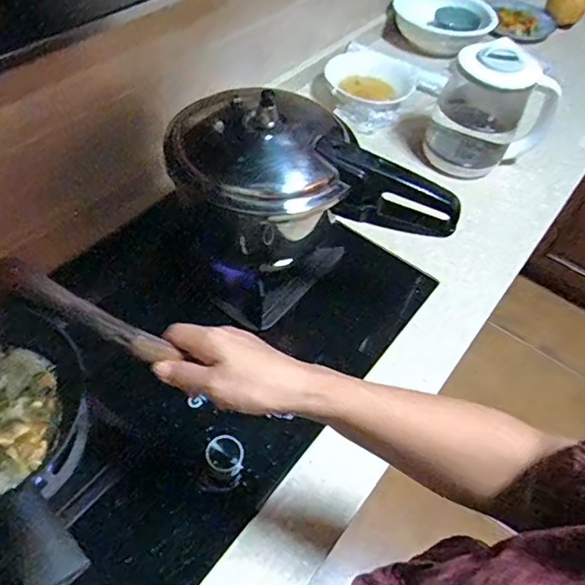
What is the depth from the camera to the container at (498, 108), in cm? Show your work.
Edges: (521, 46), (456, 178)
Actual size parallel to the image plane ≈ 26.3 cm
Size in pixels = √((521 − 456)² + (178 − 46)²) = 147 px
Focal length ≈ 530 px
Distance from the camera = focal length × actual size ÷ size in pixels = 530 × 26.3 ÷ 147 = 94.8 cm
